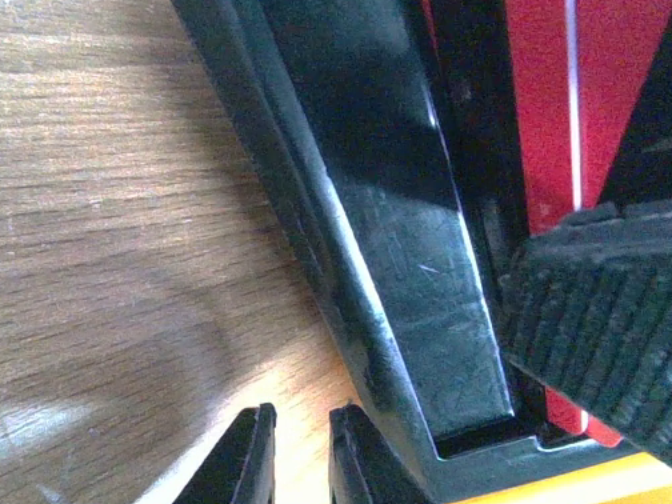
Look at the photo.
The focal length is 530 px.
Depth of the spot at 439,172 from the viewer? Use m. ~0.071 m
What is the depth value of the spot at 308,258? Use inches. ~3.1 in
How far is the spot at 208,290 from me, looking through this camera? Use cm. ~9.7 cm
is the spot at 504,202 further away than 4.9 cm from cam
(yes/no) Yes
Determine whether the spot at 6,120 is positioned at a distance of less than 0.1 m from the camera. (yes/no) Yes
